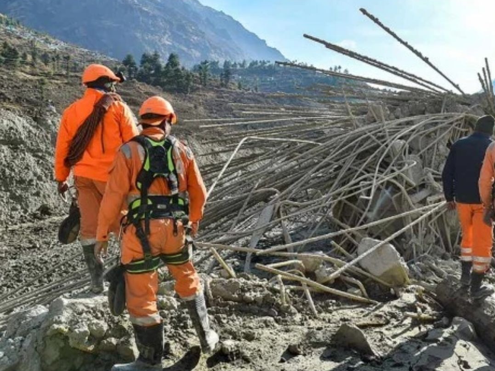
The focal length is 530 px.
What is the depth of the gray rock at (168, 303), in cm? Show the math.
Opposite edges: (157, 303), (178, 303)
Actual size ≈ 15.6 cm
Size in pixels = 178 - 157 = 21 px
Depth = focal length * actual size / size in pixels = 530 * 15.6 / 21 = 393.7 cm
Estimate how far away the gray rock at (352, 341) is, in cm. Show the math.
Opposite edges: (333, 339), (376, 355)
Actual size ≈ 32.8 cm
Size in pixels = sqrt((376 - 333)^2 + (355 - 339)^2) = 46 px
Depth = focal length * actual size / size in pixels = 530 * 32.8 / 46 = 377.9 cm
